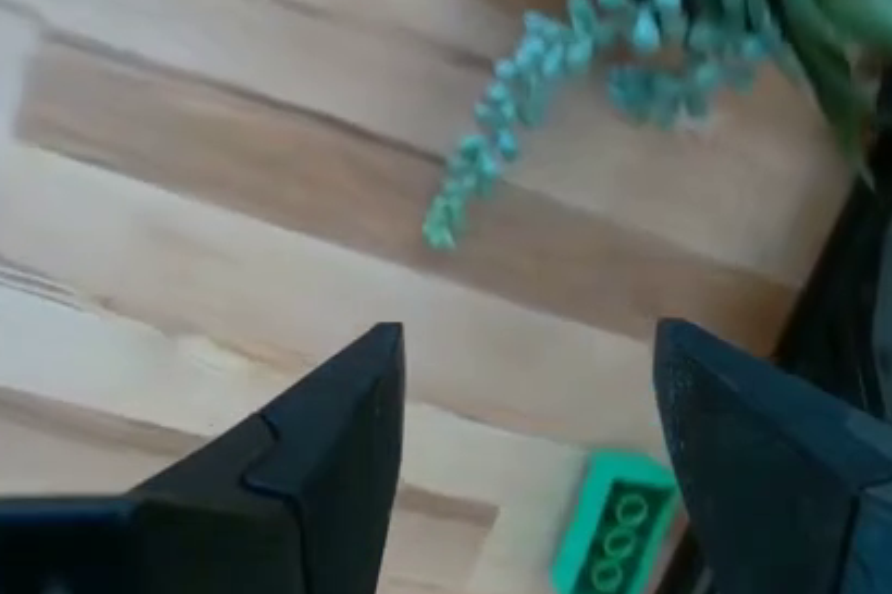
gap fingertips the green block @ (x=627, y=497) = 205 millimetres
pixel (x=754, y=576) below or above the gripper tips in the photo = below
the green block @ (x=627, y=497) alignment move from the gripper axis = 53 millimetres right, 147 millimetres down
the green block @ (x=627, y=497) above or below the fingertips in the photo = below
